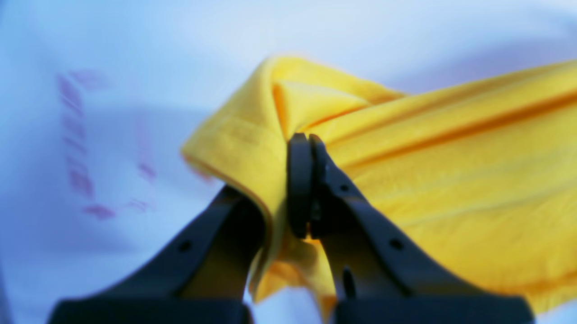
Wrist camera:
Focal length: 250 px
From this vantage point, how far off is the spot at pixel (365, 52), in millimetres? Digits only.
297
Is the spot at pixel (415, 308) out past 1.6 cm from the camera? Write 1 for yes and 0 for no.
1
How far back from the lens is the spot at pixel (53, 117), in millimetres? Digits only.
300
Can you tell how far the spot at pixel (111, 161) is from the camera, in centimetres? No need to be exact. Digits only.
29
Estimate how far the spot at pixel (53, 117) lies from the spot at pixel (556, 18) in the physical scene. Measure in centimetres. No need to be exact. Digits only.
62
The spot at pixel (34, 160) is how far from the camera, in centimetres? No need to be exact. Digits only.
29
